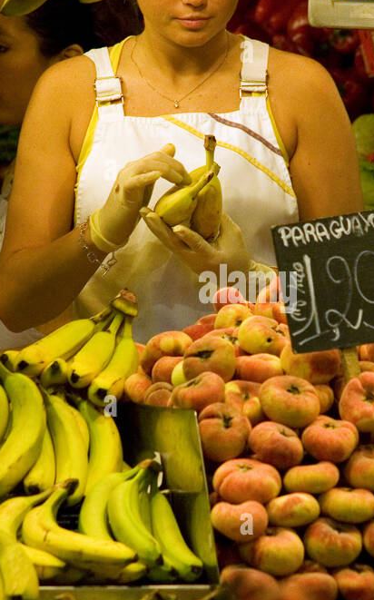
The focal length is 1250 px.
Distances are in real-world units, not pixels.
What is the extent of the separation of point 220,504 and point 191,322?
126 cm

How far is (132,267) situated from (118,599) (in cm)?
138

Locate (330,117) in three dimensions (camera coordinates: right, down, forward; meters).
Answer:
(0.37, -0.47, 3.22)

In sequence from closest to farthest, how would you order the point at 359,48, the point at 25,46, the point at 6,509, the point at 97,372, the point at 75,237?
the point at 6,509, the point at 97,372, the point at 75,237, the point at 25,46, the point at 359,48

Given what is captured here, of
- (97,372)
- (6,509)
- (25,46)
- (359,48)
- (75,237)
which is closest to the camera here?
(6,509)

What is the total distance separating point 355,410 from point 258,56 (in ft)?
4.77

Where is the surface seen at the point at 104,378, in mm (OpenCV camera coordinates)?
(-154, 147, 2367)

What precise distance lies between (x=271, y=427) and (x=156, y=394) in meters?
0.30

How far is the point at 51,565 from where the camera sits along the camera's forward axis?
6.09 ft

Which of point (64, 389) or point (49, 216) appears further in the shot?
point (49, 216)

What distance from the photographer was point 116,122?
3141 millimetres

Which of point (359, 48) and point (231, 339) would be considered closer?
point (231, 339)

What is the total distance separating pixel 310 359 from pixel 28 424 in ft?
1.69

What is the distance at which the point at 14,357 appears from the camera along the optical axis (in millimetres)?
2399

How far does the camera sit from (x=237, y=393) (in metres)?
2.07

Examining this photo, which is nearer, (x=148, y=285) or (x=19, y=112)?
(x=148, y=285)

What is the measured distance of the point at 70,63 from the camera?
3.22m

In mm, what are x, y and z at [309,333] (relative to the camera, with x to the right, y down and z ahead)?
(197, 54, 2014)

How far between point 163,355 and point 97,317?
32 cm

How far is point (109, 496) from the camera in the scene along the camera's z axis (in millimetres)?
2046

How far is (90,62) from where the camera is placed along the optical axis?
322 cm

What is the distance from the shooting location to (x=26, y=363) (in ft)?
7.84

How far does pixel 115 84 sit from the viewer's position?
3169 mm
